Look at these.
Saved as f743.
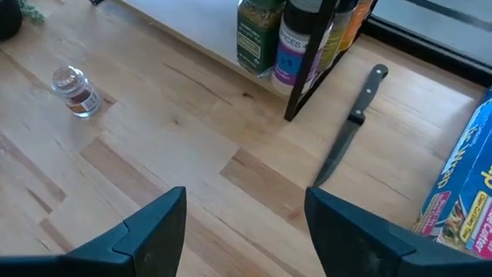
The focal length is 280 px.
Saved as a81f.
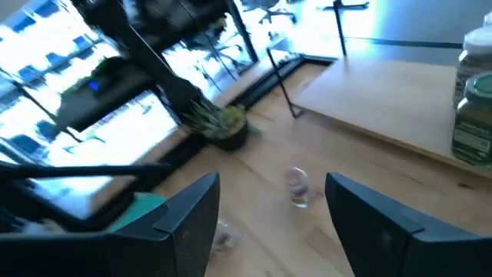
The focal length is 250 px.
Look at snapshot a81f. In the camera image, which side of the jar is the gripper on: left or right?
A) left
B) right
A
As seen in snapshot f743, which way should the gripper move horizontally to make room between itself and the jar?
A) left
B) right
B
